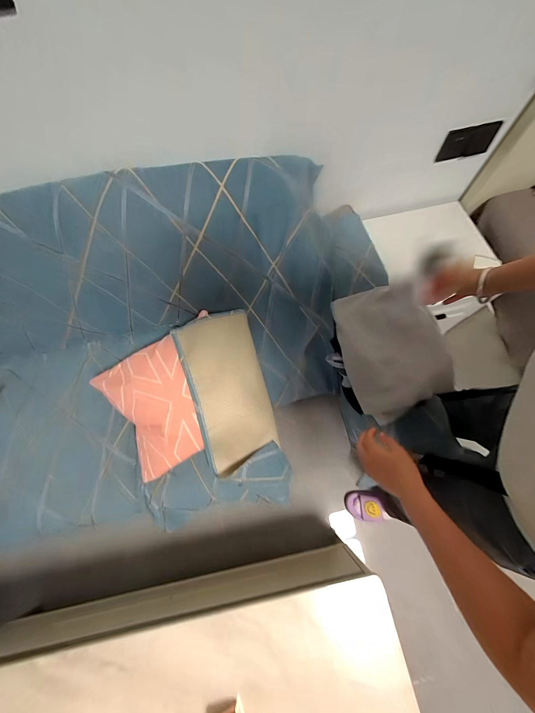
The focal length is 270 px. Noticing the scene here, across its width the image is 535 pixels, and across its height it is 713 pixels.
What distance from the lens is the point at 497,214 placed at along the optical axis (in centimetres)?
106.6

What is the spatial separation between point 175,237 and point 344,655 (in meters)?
1.16

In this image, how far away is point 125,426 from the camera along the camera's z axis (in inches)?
33.83

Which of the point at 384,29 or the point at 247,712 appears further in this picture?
the point at 247,712

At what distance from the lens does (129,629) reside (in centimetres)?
72.4

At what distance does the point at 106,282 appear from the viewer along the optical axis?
0.81 meters

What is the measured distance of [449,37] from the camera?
60.4cm

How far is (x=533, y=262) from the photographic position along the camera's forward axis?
0.44 metres

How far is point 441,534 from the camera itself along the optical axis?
372mm

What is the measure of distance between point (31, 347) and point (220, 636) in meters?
1.01

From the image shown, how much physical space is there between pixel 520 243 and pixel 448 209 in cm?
28.5

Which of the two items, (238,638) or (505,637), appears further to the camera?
(238,638)

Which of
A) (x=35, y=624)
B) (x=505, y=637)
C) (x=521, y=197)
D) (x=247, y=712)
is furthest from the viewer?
(x=521, y=197)

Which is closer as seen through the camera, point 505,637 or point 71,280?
point 505,637

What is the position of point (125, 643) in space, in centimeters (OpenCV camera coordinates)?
(-35.8, 72.4, 68.9)

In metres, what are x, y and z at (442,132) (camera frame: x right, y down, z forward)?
(0.544, -0.698, 0.850)

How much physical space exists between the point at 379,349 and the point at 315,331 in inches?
11.03

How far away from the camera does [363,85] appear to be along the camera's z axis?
24.43 inches

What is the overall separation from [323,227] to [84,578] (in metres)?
1.62

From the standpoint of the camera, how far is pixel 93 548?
3.922 ft

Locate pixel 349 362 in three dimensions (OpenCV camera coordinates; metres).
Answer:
(0.213, 0.016, 0.708)

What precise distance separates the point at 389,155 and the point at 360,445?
89.8cm

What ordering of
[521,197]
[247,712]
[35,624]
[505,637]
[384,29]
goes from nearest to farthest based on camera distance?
[505,637]
[384,29]
[247,712]
[35,624]
[521,197]
